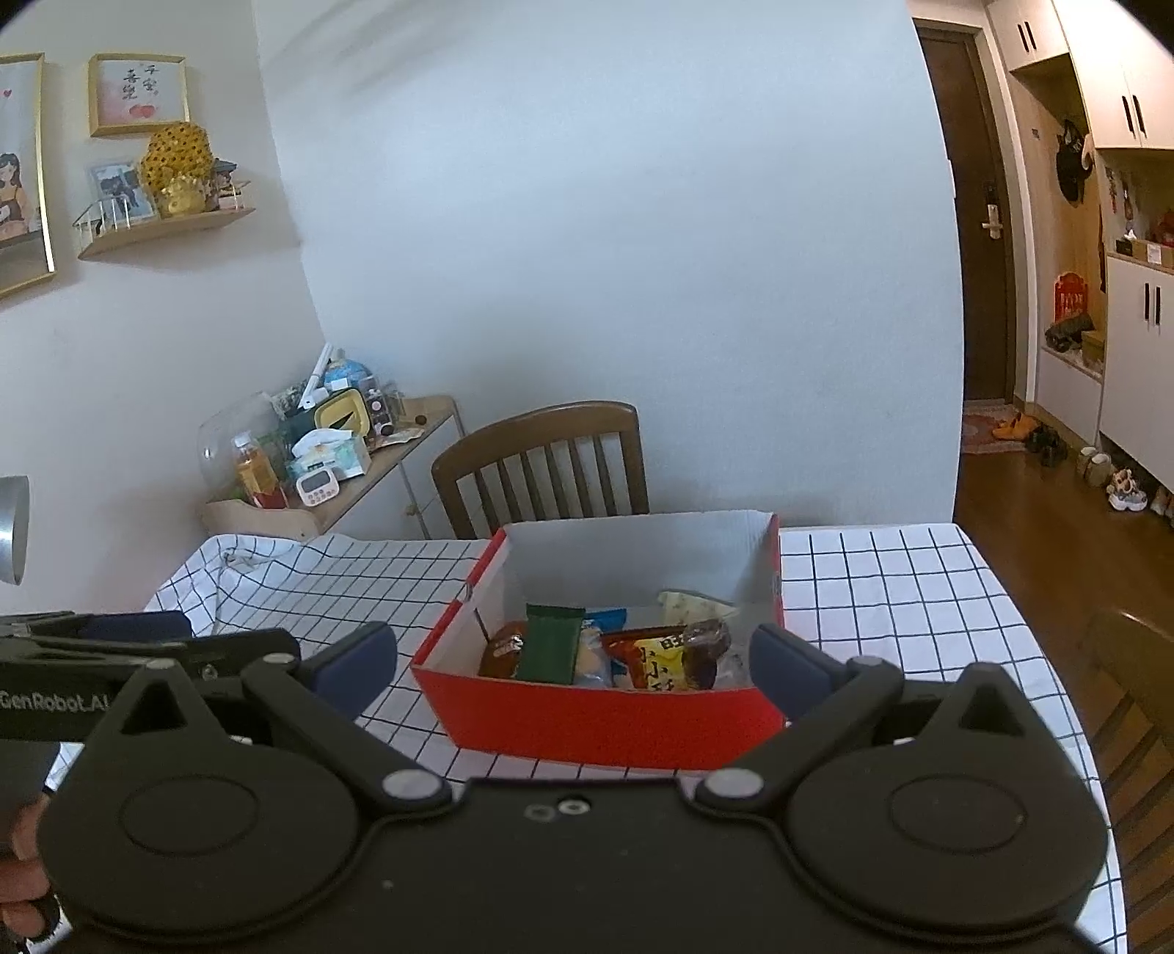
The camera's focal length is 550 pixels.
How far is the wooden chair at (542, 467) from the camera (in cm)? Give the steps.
True span: about 45.3 cm
Edges: (433, 483), (642, 453)
Span in pixels = sqrt((642 - 433)^2 + (483 - 453)^2) = 211 px
Distance from the camera = focal length * true span / span in pixels = 550 * 45.3 / 211 = 118.1 cm
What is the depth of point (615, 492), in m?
1.27
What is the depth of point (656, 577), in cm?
54.8
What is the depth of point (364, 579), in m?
0.74
